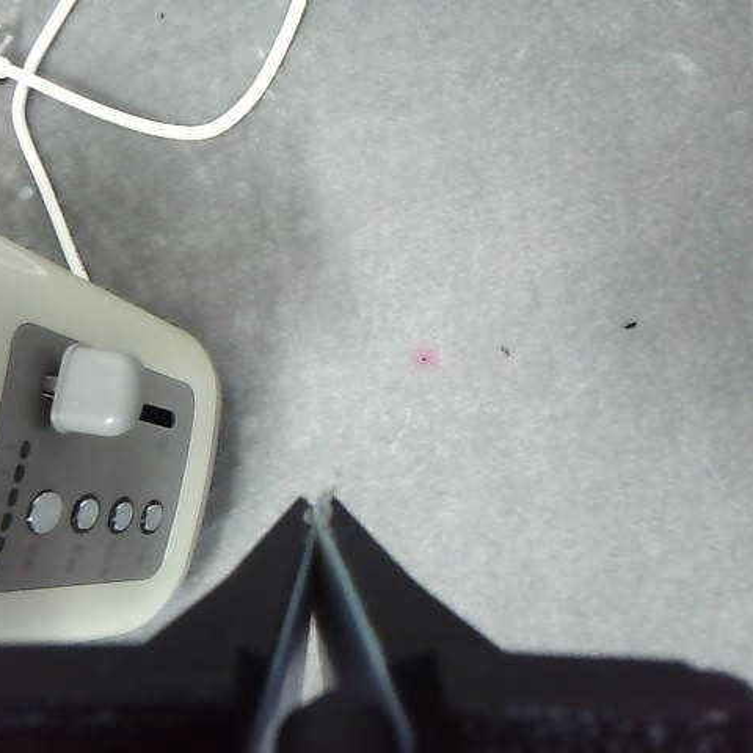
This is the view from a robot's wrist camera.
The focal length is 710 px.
Prompt: What is the projected distance from the fingertips to the toaster along the approach direction?
Response: 0.086 m.

Prompt: Which way to the toaster from the tool tip, left or right?
Response: Left.

Prompt: Should the hand be moved left or right to match up with the button at 46,505?
Response: Left.

Prompt: i need the depth for the button at 46,505
Response: 0.234 m.

